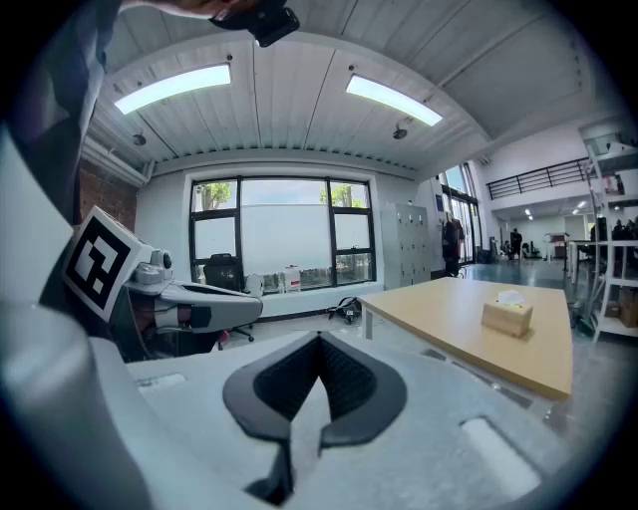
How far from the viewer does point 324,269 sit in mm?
2731

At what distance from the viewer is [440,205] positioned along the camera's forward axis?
3.18 m

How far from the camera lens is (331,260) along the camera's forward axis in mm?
2739

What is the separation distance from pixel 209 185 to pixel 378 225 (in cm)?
318.9

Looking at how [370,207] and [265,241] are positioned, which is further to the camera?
[370,207]

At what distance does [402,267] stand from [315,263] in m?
1.49

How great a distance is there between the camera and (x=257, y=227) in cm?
240.4

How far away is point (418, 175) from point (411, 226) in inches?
59.94

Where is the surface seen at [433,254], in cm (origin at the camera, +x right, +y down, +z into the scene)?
(268.3, -8.4, 311.7)

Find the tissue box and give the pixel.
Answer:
(507, 317)

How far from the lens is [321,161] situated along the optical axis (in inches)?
90.36

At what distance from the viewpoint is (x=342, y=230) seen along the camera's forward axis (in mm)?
2802

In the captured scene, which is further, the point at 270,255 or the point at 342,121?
the point at 270,255

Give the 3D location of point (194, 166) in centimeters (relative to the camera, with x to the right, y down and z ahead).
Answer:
(-202.4, -147.2, 179.1)

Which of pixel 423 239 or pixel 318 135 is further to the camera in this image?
pixel 423 239

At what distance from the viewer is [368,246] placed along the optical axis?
296.5 centimetres

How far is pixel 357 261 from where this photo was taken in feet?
9.66

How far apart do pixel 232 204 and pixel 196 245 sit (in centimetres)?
94.1
